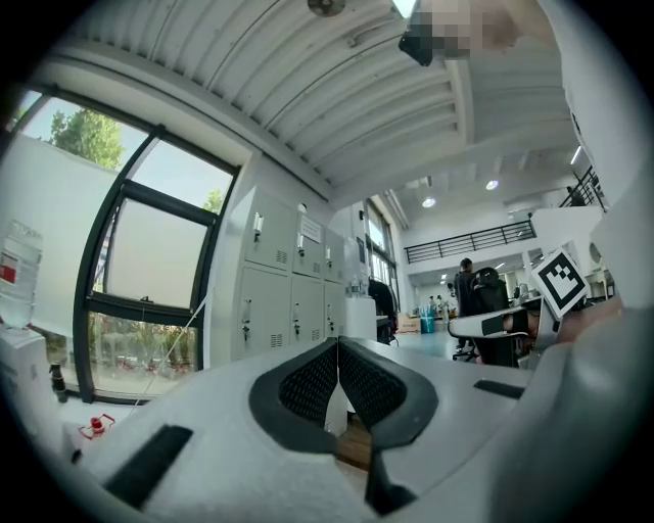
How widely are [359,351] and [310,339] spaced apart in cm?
91.9

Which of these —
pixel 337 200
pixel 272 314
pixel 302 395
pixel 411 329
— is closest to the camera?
pixel 302 395

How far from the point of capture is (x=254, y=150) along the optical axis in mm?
1265

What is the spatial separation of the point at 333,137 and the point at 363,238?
1.923 meters

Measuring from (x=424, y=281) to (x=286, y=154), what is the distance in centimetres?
651.8

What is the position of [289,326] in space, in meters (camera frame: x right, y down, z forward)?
(-0.227, 0.358, 0.793)

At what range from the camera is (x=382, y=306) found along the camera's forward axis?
2676 millimetres

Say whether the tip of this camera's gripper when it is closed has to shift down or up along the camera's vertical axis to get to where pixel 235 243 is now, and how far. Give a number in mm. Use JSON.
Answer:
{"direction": "up", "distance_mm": 146}

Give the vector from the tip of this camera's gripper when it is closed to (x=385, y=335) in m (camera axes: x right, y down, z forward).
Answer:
(0.793, 1.045, 1.968)

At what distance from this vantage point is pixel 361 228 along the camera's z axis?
303.6cm

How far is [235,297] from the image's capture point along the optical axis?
60.1cm

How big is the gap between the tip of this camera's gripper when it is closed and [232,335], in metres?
0.665

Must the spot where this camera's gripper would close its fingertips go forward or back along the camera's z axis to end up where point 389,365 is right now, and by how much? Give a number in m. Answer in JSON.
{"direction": "back", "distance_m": 0.042}

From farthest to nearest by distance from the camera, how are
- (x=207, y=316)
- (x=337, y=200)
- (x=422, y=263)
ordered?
(x=422, y=263) > (x=337, y=200) > (x=207, y=316)

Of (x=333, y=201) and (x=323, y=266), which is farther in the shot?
(x=333, y=201)

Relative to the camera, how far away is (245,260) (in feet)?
2.206

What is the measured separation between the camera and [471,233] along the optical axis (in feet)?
15.418

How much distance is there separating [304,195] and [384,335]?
2.230 metres

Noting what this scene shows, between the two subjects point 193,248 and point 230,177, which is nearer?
point 193,248

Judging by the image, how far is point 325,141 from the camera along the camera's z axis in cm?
148.6

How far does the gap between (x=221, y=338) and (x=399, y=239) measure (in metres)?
6.402

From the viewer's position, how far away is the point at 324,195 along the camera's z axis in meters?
2.069

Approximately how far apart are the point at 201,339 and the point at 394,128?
8.569ft

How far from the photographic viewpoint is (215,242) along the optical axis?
1.106m

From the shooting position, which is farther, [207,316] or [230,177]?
[230,177]

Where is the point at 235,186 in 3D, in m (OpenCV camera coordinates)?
(-0.902, -0.707, 1.237)

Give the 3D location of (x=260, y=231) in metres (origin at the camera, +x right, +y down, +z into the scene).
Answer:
(-0.372, -0.156, 0.758)
